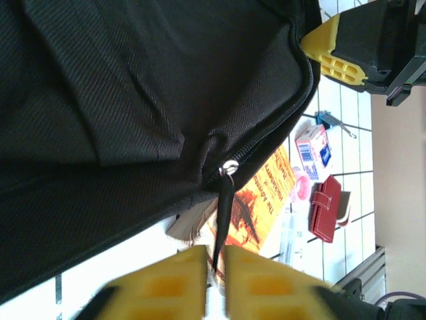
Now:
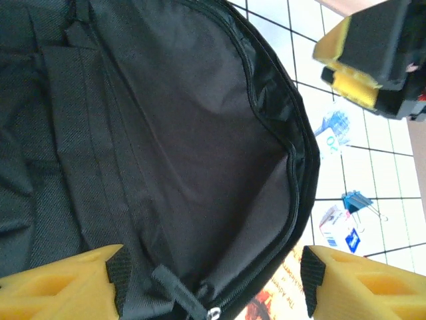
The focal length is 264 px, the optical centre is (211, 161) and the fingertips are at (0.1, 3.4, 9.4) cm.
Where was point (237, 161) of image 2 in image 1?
[231, 26]
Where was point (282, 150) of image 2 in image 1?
[281, 21]
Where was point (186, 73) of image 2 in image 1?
out of view
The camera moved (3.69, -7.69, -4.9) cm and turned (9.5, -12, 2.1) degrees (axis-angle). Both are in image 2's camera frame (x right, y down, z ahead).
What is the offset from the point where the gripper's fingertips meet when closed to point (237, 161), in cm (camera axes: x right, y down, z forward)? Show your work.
Same point in image 1: (231, 26)
Lens distortion: small
Without the rotation = (231, 26) rotated by (-9.5, 12, -2.1) degrees = (281, 72)
Parallax in y = 72 - 161 = -89 px
Pixels from centre = 72 - 161 = -89 px
Depth = (focal length × move down - pixels from centre × move ahead) / parallax = (264 × (-7.69) - (-89) × (-4.9)) / (-89) = (-2030.16 - 436.1) / (-89) = -2466.26 / (-89) = 27.7 cm
Right of the camera = (x - centre x) × depth / focal length = (237 - 211) × 27.7 / 264 = 2.7 cm
Down from the camera = (y - centre y) × depth / focal length = (161 - 161) × 27.7 / 264 = 0.0 cm
Offset = (right, down, depth) - fingertips = (2.7, 0.0, 27.7) - (0.1, 3.4, 9.4) = (2.6, -3.4, 18.3) cm
Between the fingers? no
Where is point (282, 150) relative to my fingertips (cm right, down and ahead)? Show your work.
Same point in image 1: (281, 21)
Lens distortion: small
Without the rotation = (281, 21) rotated by (-9.5, 12, -2.1) degrees = (332, 61)
Parallax in y = 61 - 150 = -89 px
Pixels from centre = 61 - 161 = -100 px
Depth = (focal length × move down - pixels from centre × move ahead) / parallax = (264 × (-7.69) - (-100) × (-4.9)) / (-89) = (-2030.16 - 490) / (-89) = -2520.16 / (-89) = 28.3 cm
Right of the camera = (x - centre x) × depth / focal length = (282 - 211) × 28.3 / 264 = 7.6 cm
Down from the camera = (y - centre y) × depth / focal length = (150 - 161) × 28.3 / 264 = -1.2 cm
Offset = (right, down, depth) - fingertips = (7.6, -1.2, 28.3) - (0.1, 3.4, 9.4) = (7.5, -4.6, 18.9) cm
Between the fingers? no
